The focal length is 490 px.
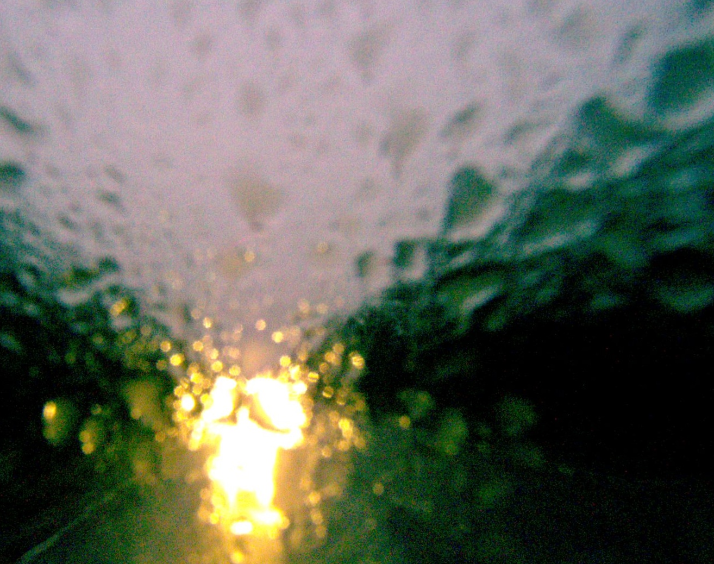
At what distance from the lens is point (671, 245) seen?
18392 mm

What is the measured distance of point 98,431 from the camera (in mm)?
21136

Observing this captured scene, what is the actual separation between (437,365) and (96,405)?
1866 centimetres

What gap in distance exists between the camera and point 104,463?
9842 mm

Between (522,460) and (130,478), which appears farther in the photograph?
(522,460)

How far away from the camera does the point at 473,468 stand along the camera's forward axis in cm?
956

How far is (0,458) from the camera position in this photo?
11.6 m

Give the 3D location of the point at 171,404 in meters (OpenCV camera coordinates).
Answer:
(-15.56, 10.01, 39.24)

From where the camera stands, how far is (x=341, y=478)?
8.64 m

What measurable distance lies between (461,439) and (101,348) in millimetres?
19901

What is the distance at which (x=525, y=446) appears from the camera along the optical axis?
12.9m

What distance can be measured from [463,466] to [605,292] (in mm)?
9774

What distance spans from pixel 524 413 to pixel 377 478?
10817 millimetres

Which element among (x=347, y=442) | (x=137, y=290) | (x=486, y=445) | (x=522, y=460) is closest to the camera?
(x=522, y=460)

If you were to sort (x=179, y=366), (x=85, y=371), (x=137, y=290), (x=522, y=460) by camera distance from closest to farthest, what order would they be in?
(x=522, y=460) → (x=85, y=371) → (x=179, y=366) → (x=137, y=290)

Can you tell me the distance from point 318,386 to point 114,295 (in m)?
33.1

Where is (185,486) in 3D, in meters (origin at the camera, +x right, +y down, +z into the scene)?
(-2.92, 3.46, 7.76)

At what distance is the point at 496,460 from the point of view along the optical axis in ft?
35.2

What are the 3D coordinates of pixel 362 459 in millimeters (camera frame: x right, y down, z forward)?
(168, 3866, 10676)

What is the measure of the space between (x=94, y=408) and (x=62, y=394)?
2.10 meters

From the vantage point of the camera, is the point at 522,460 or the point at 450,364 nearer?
the point at 522,460

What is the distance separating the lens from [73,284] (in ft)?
160

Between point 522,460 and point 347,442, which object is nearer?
point 522,460
